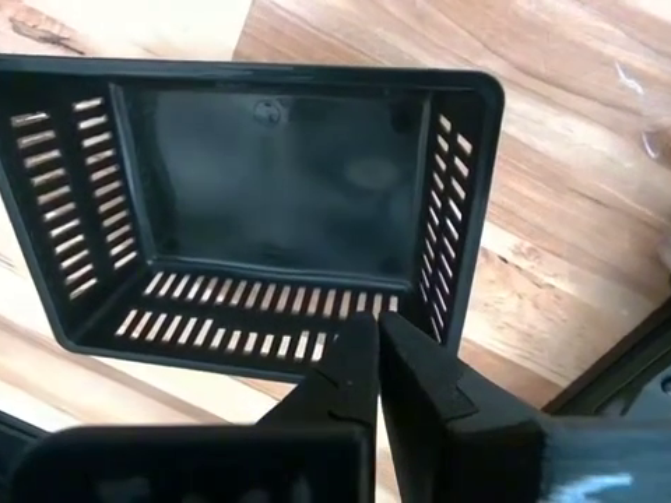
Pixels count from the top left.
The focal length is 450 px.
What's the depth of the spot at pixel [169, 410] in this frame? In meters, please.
About 0.277 meters.
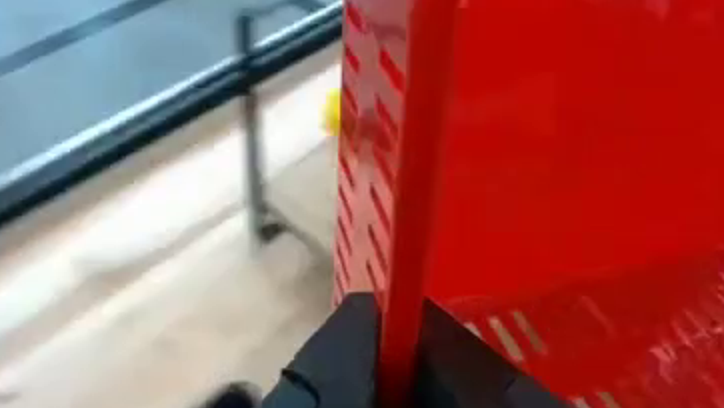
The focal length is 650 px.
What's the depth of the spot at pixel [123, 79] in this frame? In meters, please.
About 1.853 meters.
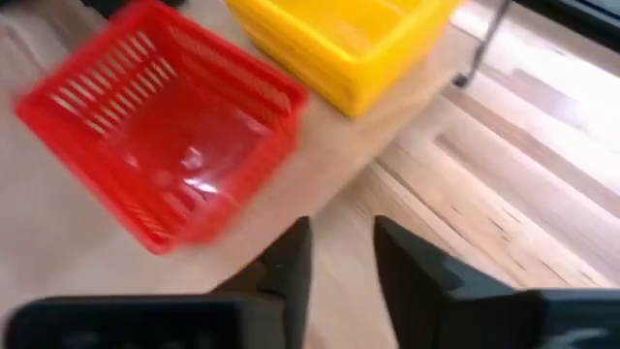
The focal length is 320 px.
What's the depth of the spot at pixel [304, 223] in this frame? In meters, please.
About 0.098 meters.
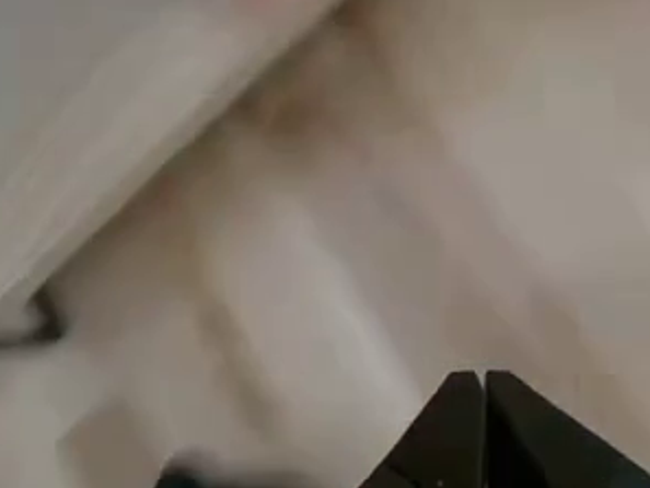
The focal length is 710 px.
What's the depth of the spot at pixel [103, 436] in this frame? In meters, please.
About 0.267 meters.
